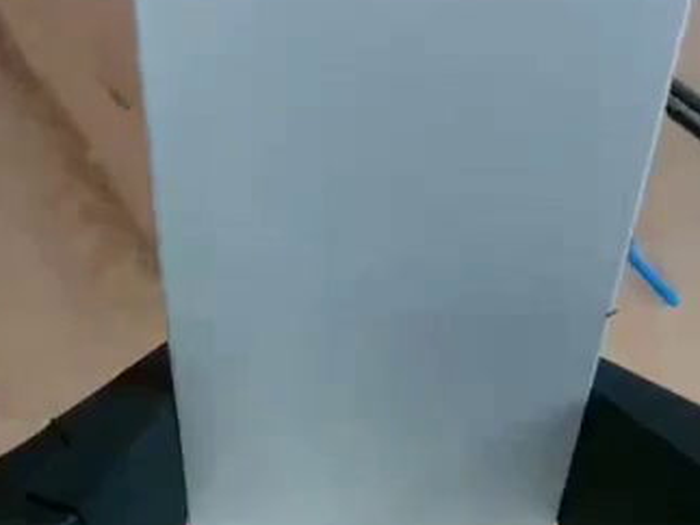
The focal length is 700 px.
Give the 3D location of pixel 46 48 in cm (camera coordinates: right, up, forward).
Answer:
(-5.1, 3.6, 11.5)

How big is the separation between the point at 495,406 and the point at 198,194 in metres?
0.040

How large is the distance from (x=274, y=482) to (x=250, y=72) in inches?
1.92

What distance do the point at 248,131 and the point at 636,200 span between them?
36mm

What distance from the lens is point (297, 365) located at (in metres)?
0.075

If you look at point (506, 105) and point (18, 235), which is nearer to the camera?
point (506, 105)

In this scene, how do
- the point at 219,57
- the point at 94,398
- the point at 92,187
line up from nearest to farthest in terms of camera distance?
the point at 219,57, the point at 94,398, the point at 92,187

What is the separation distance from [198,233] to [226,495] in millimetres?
36

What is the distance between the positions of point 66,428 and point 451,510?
0.152ft

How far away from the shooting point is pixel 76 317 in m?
0.139

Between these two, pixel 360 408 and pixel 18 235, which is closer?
pixel 360 408

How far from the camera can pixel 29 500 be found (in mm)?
57

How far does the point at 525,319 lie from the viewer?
0.238ft

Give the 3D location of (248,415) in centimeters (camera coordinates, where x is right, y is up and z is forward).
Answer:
(-1.2, -1.7, 7.8)

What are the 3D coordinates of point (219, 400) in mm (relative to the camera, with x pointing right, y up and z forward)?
(-14, -15, 77)

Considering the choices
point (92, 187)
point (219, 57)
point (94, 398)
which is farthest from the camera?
point (92, 187)

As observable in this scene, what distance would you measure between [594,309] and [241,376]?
1.47 inches

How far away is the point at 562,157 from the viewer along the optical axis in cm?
6.4

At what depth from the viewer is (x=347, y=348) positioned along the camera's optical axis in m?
0.074

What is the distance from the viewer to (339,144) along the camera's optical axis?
0.063m

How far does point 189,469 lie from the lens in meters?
0.087

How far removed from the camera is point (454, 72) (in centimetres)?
6.0
